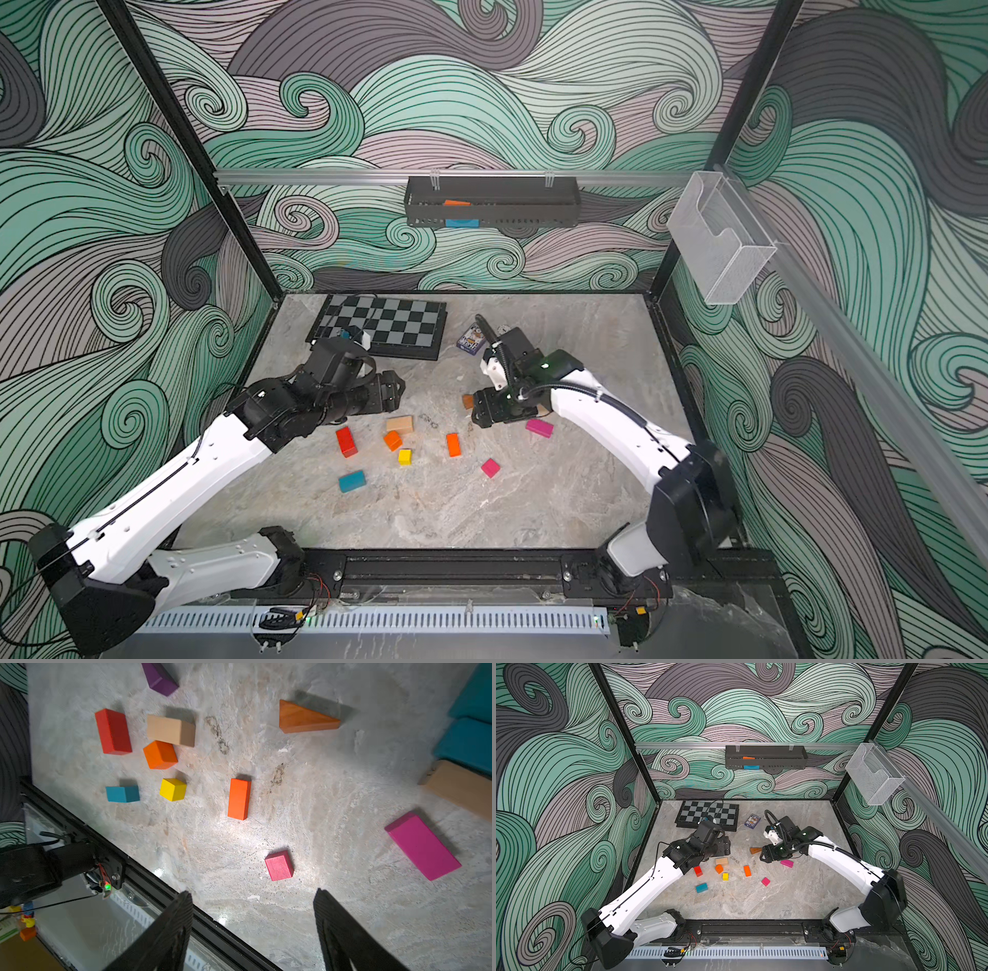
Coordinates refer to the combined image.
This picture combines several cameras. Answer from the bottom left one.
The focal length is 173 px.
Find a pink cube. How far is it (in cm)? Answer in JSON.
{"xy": [279, 866], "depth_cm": 22.6}
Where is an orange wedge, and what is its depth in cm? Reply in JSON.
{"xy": [303, 717], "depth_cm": 18.0}
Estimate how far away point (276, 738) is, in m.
0.214
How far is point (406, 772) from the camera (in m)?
0.175
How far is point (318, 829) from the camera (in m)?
0.213
